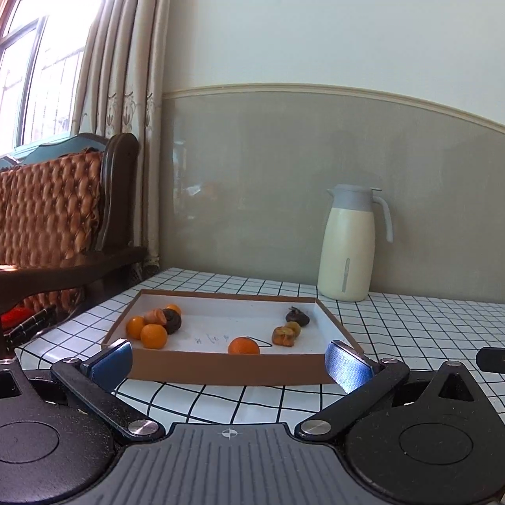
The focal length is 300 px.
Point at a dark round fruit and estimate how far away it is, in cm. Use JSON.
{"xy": [174, 322], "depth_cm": 46.2}
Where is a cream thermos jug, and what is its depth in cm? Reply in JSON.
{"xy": [347, 261], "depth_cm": 64.1}
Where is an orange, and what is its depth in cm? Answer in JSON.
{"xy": [154, 336], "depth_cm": 40.5}
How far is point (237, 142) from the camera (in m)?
0.791
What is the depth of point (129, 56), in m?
0.737
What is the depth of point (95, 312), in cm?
51.6
